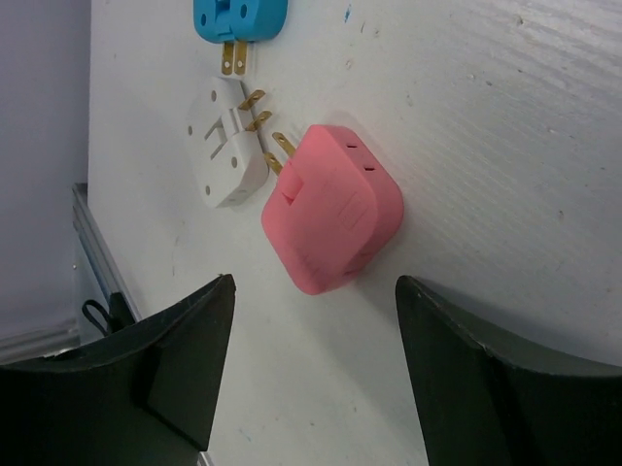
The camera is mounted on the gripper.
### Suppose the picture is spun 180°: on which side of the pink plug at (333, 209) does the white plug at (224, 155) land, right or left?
right

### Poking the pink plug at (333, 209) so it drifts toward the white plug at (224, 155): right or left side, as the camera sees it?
right

